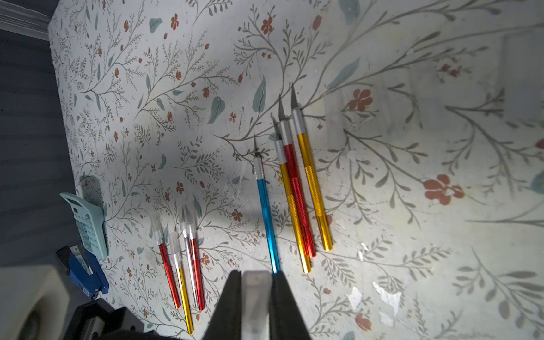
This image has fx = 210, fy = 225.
depth reading for the blue stapler at [84, 271]: 49cm.
distant one of the teal calculator at [85, 225], the spot at [26, 298]: The teal calculator at [85, 225].
measured distance the blue stapler at [84, 271] to the spot at [27, 5]: 65cm.
